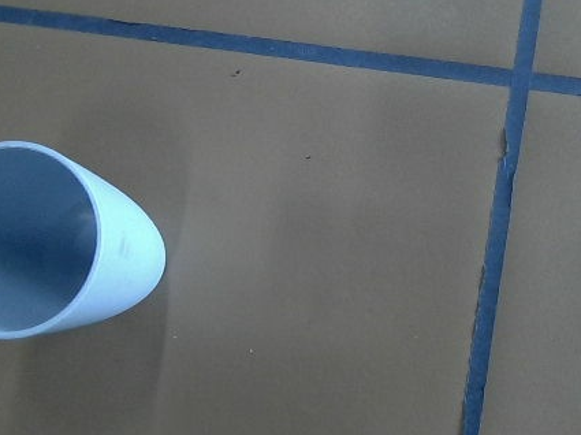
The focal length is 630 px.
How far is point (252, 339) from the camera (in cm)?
34.6
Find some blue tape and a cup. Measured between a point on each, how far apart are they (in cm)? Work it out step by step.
Blue tape: at (494, 263), depth ≈ 34.1 cm
Cup: at (34, 246), depth ≈ 33.2 cm
Difference across the image ≈ 24.3 cm
Depth difference = 34.1 - 33.2 = 0.9 cm
Straight-line distance = √(difference across the image² + depth difference²) = √(24.3² + 0.9²) = 24.3 cm
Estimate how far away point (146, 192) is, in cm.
35.8
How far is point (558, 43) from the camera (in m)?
0.349
